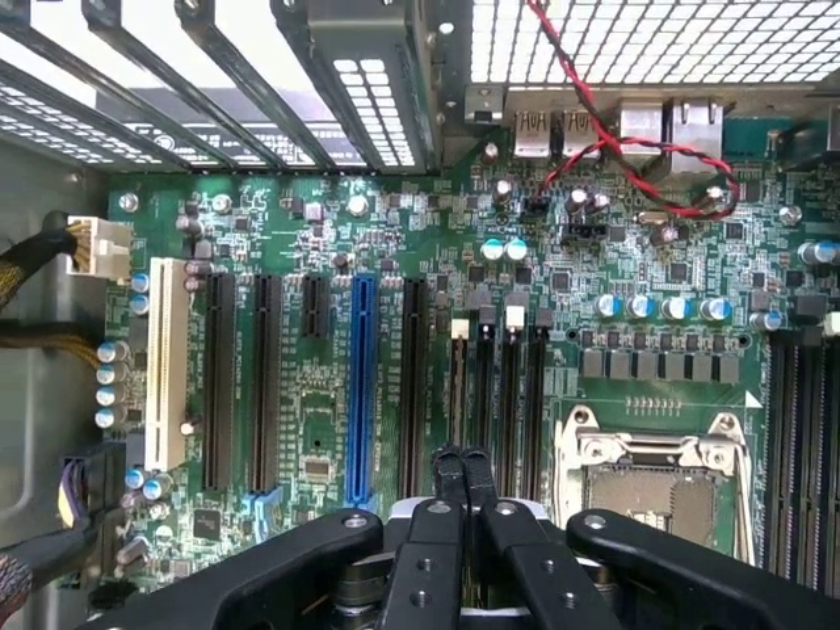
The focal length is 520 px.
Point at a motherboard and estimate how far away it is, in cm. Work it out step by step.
Location: (313, 331)
Opposite edges: (104, 368), (768, 341)
Size in the image = √((768 − 104)² + (368 − 341)²) = 665 px
Physical size ≈ 26.9 cm
Distance = focal length × physical size / size in the image = 520 × 26.9 / 665 = 21.0 cm
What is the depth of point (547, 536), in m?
0.107
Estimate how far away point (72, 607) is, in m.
0.217
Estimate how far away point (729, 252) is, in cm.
20.2
